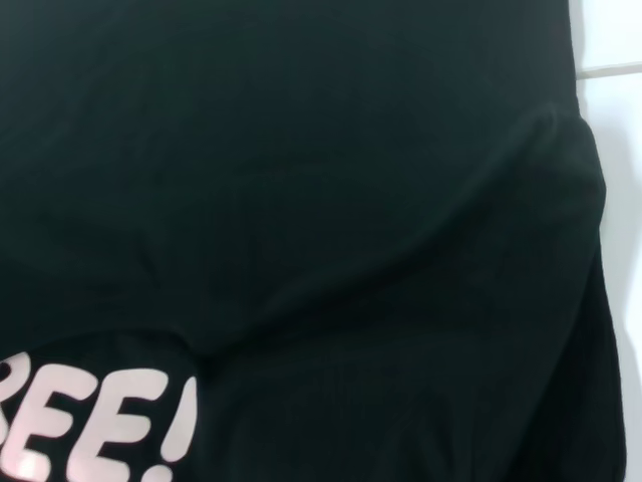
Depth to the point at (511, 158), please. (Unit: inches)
I'd say 10.5 inches.
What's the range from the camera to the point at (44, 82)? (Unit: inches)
16.9 inches.
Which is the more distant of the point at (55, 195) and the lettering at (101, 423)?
The point at (55, 195) is the more distant one.
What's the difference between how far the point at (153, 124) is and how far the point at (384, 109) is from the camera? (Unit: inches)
It's 2.2 inches deeper.
